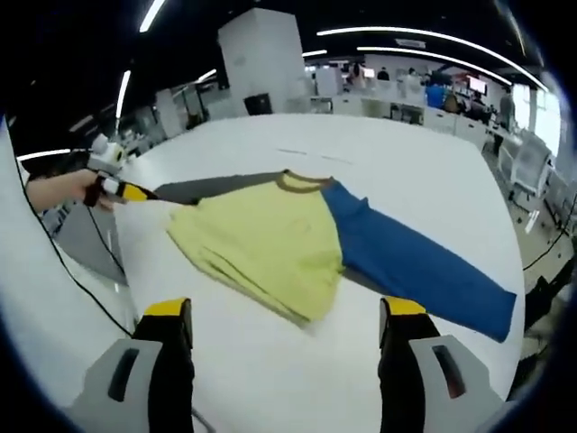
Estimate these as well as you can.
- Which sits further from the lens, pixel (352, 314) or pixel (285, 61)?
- Pixel (285, 61)
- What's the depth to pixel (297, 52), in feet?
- ~8.1 ft
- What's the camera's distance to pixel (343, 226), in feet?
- ~0.9 ft
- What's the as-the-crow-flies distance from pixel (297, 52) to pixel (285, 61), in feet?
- ~1.4 ft
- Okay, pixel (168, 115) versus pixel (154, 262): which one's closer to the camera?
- Pixel (154, 262)
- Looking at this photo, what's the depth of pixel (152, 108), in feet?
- ~12.4 ft
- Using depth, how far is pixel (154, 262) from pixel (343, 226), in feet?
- ~1.1 ft
